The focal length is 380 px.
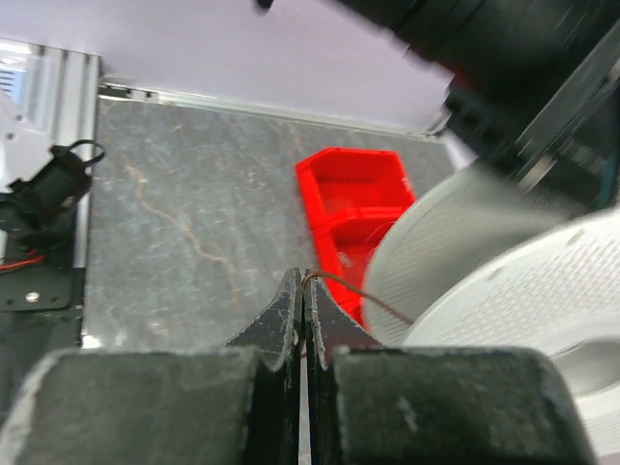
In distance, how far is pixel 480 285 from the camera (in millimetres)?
138

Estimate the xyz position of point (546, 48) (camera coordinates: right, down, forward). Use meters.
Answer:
(0.082, -0.063, 0.129)

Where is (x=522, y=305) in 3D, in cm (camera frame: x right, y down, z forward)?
(8.1, 2.7, 14.2)

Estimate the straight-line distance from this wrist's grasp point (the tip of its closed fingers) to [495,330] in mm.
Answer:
79

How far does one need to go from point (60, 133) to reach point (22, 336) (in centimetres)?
27.8

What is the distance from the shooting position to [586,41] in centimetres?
12.6

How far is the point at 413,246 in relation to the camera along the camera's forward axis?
19.6 centimetres

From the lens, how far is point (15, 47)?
54.9 centimetres

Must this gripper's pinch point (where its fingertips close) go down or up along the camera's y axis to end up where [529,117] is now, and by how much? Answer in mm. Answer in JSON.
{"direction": "up", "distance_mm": 60}

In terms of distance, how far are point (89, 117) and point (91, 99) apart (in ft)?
0.12

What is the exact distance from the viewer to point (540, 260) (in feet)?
0.43

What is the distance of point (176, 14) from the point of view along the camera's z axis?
562 mm

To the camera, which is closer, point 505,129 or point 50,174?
point 505,129

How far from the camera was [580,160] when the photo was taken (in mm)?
168

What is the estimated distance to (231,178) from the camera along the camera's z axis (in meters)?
0.60

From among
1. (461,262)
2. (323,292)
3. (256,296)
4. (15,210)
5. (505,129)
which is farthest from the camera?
(256,296)

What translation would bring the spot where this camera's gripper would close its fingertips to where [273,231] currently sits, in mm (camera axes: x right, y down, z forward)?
(-51, -21, 439)

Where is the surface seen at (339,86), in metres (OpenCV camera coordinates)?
(0.062, -0.291, 0.752)

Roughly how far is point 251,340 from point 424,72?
2.629 ft

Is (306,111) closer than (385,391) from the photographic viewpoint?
No

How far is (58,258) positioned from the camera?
445 millimetres

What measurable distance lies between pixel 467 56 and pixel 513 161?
0.142 feet

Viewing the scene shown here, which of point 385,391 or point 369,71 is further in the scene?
point 369,71

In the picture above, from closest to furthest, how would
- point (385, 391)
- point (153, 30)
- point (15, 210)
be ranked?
1. point (385, 391)
2. point (15, 210)
3. point (153, 30)

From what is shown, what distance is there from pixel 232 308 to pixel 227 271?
0.05 meters

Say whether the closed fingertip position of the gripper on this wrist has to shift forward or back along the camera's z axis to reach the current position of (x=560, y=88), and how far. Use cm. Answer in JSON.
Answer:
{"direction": "back", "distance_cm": 2.0}

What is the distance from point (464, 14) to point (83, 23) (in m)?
0.62
